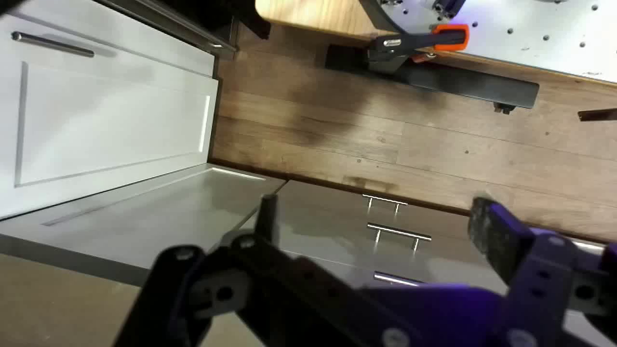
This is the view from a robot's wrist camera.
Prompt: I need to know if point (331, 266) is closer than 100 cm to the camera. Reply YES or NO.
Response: YES

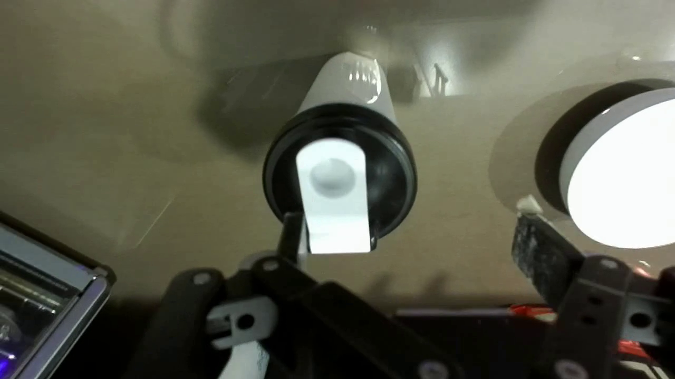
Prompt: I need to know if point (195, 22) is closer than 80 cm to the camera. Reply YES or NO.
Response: YES

